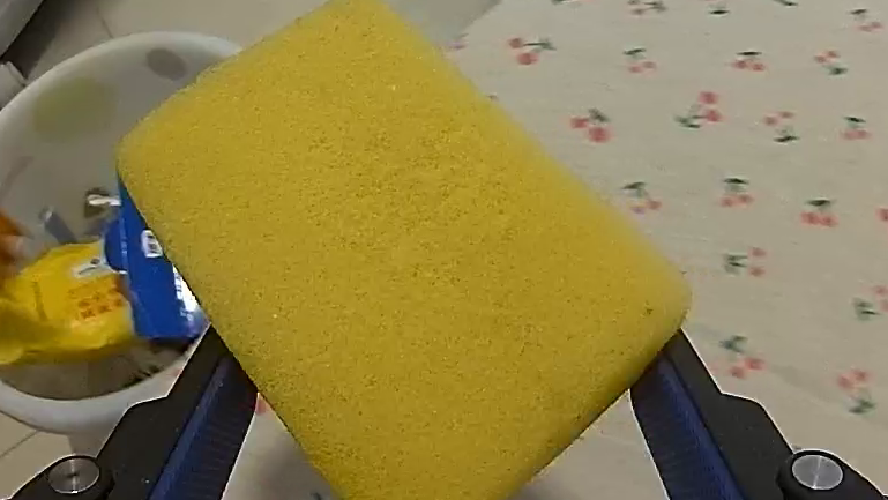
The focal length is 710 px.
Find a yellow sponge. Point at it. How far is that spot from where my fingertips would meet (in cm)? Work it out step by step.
Where the fingertips would meet: pixel (453, 348), depth ≈ 12.9 cm
Yellow sponge: pixel (438, 306), depth ≈ 9.8 cm
Forward = object depth - fingertip depth = 9.8 - 12.9 = -3.1 cm
Right of the fingertips ≈ -0.2 cm
Down from the fingertips ≈ -1.5 cm
Distance = √(forward² + right² + down²) = √((-3.1)² + (-0.2)² + (-1.5)²) = 3.4 cm
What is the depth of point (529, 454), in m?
0.087
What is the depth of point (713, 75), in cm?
24.9
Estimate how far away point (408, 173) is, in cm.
10.9
